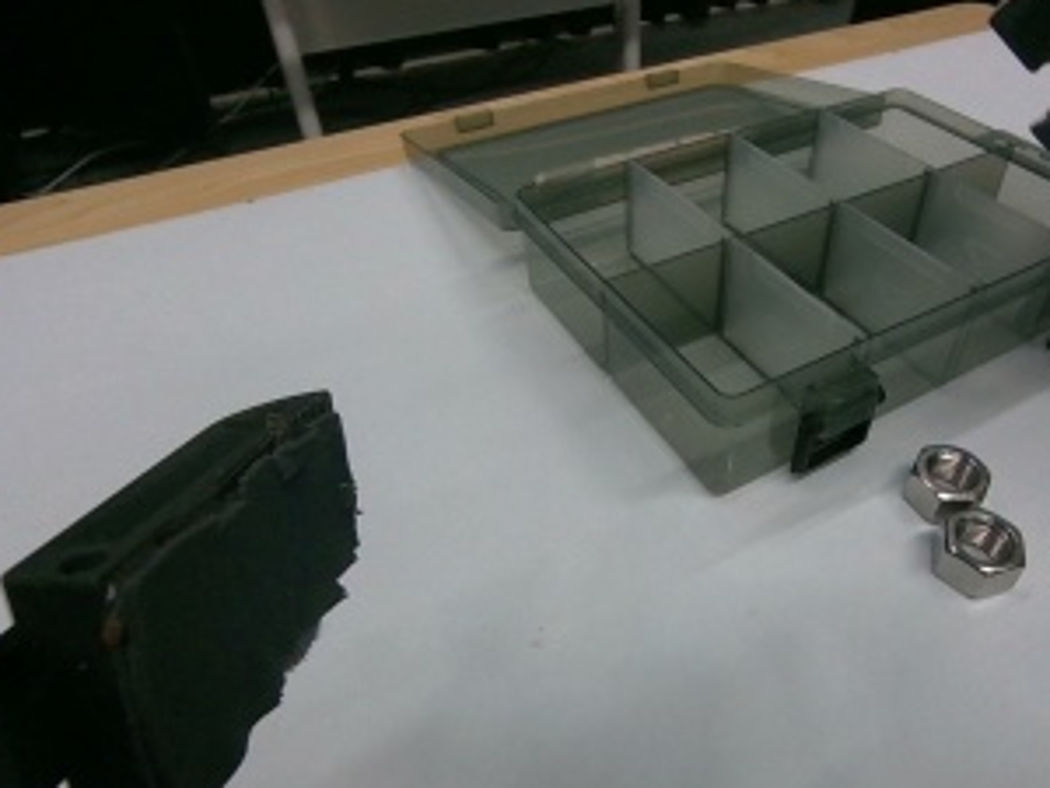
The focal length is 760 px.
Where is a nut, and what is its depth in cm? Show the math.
Position in the image: (978, 558)
Opposite edges: (963, 590), (1000, 515)
Apparent size = sqrt((1000 - 963)**2 + (590 - 515)**2) = 84 px
Actual size ~ 2.3 cm
Depth = focal length * actual size / apparent size = 760 * 2.3 / 84 = 20.8 cm
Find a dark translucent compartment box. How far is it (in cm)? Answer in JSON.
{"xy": [880, 232], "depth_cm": 25.9}
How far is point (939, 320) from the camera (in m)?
0.23
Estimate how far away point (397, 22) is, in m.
1.59
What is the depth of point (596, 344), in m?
0.26
